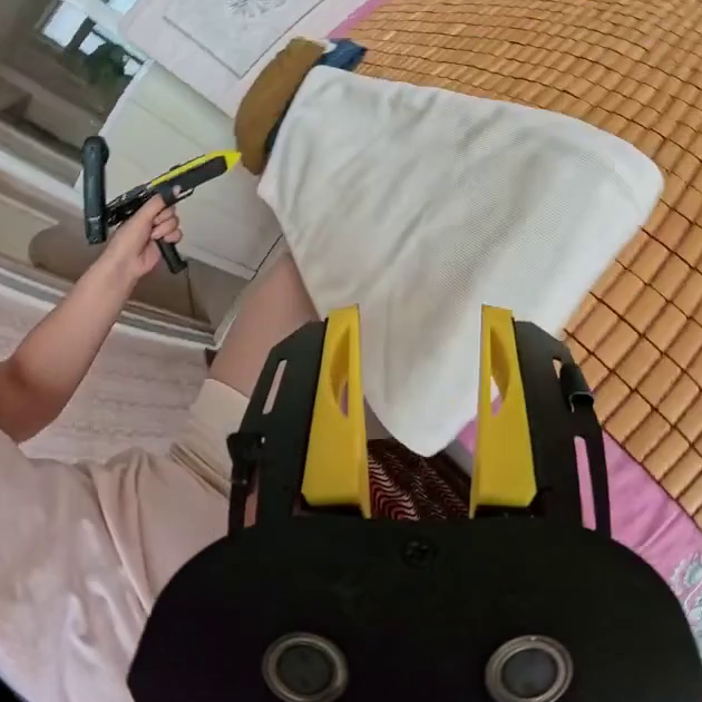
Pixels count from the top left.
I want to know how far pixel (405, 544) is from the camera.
I'd estimate 5.0 cm.
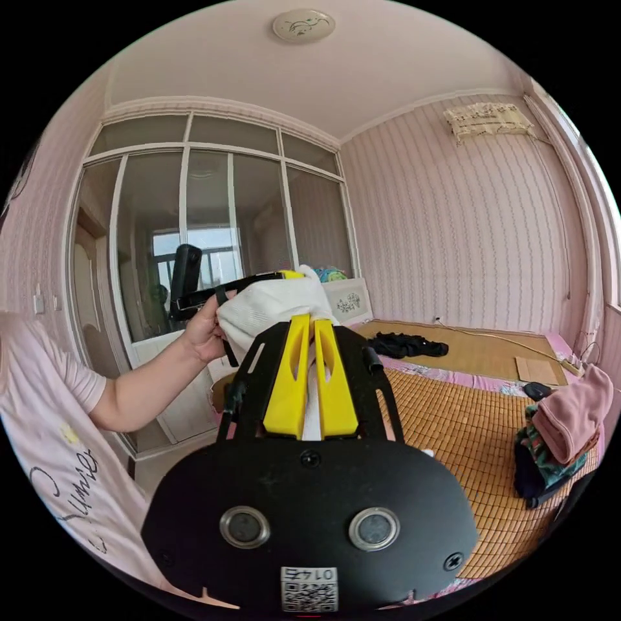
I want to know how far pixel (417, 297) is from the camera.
I'd estimate 221.1 cm.
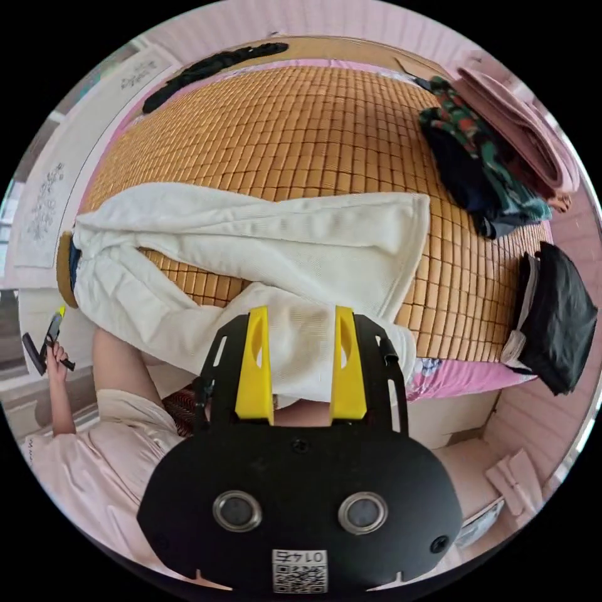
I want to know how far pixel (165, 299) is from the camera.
I'd estimate 33.3 cm.
